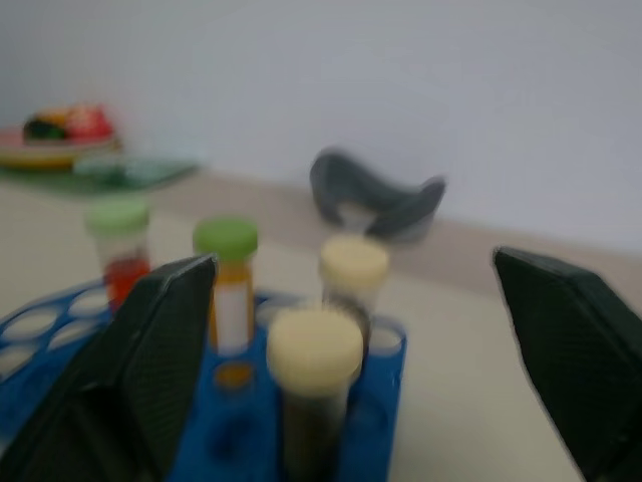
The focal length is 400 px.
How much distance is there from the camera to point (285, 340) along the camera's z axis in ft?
0.430

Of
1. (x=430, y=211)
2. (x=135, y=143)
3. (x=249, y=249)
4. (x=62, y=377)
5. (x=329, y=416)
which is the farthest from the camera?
(x=135, y=143)

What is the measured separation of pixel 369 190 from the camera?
0.537 meters

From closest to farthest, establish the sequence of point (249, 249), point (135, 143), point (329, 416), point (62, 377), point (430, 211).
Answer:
point (62, 377) < point (329, 416) < point (249, 249) < point (430, 211) < point (135, 143)

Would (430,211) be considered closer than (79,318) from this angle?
No

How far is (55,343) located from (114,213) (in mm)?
80

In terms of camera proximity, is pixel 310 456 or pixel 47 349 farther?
pixel 47 349

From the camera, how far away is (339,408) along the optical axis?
14.1 centimetres

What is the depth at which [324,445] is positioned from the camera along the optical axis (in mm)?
146

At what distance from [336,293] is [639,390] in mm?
138

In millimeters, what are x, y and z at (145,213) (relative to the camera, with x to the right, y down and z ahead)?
(-94, -15, 218)

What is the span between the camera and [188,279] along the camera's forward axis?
0.080 meters

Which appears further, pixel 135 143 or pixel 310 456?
pixel 135 143

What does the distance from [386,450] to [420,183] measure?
0.430 m

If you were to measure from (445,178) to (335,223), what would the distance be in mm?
165

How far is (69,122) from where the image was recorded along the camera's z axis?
68.5 cm

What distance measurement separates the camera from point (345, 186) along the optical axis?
55.3 centimetres

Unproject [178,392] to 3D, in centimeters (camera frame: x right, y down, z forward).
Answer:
(-2.5, 2.8, 7.2)

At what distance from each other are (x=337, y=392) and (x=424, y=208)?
362mm

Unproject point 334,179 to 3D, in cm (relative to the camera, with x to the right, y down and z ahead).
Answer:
(2.7, -8.5, 55.4)

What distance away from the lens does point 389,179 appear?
1.842 feet

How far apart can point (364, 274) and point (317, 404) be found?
0.063 metres

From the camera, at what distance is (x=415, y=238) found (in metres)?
0.495
